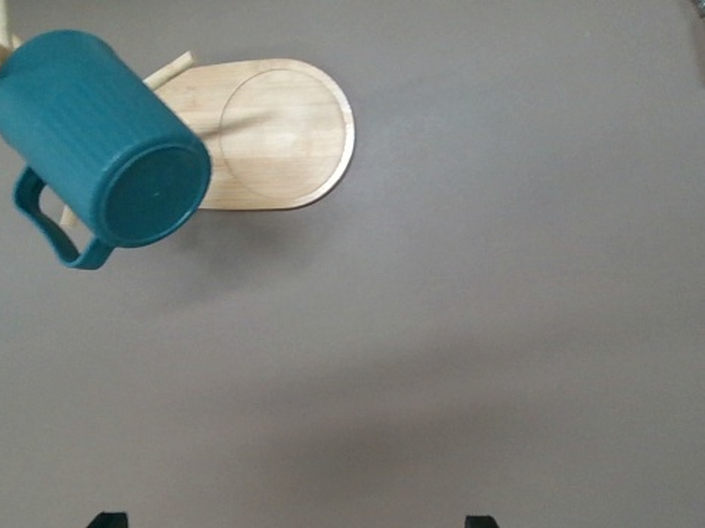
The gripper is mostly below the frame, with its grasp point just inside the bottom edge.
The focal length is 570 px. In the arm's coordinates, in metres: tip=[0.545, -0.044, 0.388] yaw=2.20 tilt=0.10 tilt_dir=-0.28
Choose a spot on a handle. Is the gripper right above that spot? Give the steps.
Handle: at (28, 187)
Where the gripper would land: (357, 314)
Gap right in the image ≈ -0.181 m
Gap up in the image ≈ 0.111 m
Image right, in the arm's axes = (cos(yaw), sin(yaw)) = (cos(2.20), sin(2.20)) = (-0.589, 0.808)
Image up, in the arm's axes = (-sin(yaw), cos(yaw)) = (-0.808, -0.589)
Move = gap right * image right + gap up * image up = -0.181 * (-0.589, 0.808) + 0.111 * (-0.808, -0.589) = (0.017, -0.212) m
Goal = tip + move = (0.545, -0.044) + (0.017, -0.212) = (0.562, -0.256) m
Distance to move = sqrt(0.017^2 + (-0.212)^2) = 0.213 m
Lined up (within 0.02 m)? 0.213 >= 0.02, so no
